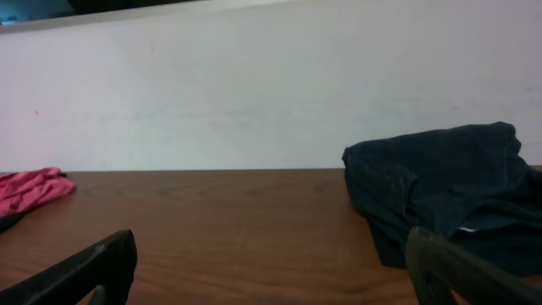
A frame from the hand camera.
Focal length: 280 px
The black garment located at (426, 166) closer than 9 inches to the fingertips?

no

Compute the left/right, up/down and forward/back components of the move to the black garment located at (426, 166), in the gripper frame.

right: 9.9 inches, down: 5.2 inches, forward: 12.6 inches

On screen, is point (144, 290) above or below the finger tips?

below

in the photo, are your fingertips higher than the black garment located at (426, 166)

no

